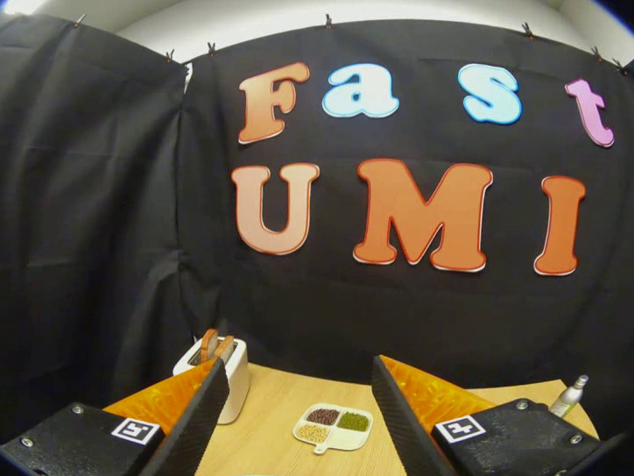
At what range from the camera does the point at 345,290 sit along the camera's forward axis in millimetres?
813

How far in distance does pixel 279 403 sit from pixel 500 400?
590 mm

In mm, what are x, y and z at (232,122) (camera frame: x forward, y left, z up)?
(912, 294, 473)

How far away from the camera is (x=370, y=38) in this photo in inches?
27.79

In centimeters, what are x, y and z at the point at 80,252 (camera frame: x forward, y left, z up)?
(63.6, 69.8, -4.7)

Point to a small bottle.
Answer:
[568,395]

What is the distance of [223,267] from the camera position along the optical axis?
3.234 feet

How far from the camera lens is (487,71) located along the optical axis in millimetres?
592

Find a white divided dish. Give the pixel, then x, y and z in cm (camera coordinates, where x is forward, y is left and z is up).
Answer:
[334, 427], at (48.3, -4.5, -46.0)

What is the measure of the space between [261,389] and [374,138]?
2.737 ft

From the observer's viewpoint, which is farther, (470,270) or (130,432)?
(470,270)

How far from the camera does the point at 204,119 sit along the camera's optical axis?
0.95 meters

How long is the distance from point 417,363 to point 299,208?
0.64 m

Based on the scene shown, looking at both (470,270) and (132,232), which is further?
(132,232)

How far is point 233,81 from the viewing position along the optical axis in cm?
90.0

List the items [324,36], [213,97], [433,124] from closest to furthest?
[433,124]
[324,36]
[213,97]

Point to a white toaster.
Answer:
(238,377)

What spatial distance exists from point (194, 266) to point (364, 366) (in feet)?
2.38

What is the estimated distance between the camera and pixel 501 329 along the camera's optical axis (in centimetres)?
65.0

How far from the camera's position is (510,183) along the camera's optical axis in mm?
618
